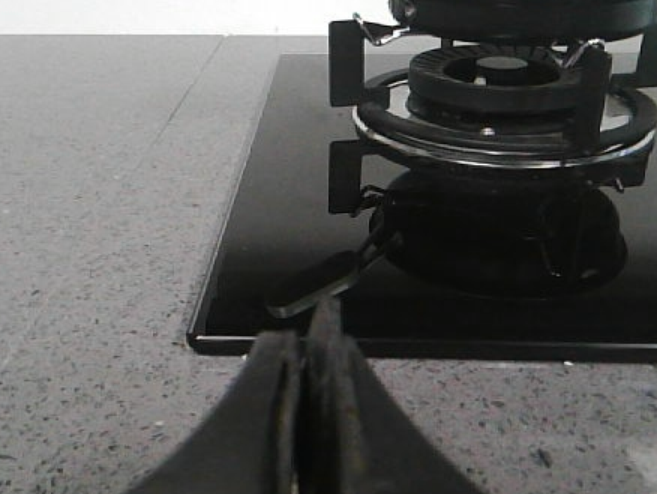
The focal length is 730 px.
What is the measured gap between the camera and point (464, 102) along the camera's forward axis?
1.321ft

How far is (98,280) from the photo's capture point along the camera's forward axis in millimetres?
296

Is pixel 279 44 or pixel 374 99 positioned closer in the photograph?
pixel 374 99

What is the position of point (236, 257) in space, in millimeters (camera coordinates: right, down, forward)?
(-39, 4, 306)

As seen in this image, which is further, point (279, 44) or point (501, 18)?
point (279, 44)

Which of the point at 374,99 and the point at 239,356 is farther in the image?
the point at 374,99

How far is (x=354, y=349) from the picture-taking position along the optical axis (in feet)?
0.379

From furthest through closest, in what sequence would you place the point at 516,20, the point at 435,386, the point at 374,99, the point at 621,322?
1. the point at 374,99
2. the point at 516,20
3. the point at 621,322
4. the point at 435,386

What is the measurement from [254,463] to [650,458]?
6.57 inches

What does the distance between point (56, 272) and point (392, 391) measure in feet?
0.497

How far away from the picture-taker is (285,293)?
280 mm

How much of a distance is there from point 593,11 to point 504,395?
0.672 ft

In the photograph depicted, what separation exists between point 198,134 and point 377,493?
0.399m

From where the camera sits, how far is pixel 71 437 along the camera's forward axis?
21.6 cm

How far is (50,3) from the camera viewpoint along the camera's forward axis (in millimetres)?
690

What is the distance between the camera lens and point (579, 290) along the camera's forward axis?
0.923 feet

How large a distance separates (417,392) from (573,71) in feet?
0.710

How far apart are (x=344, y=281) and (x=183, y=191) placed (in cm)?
12.6

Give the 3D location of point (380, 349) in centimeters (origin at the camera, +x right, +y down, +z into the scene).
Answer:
(1.8, 3.5, 25.4)

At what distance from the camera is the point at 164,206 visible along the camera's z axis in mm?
358

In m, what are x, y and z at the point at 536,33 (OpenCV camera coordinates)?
(0.099, -0.102, 0.351)

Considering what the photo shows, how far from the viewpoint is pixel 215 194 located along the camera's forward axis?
37.1 centimetres

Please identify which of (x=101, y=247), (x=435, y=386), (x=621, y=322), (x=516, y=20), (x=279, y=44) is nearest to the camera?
(x=435, y=386)
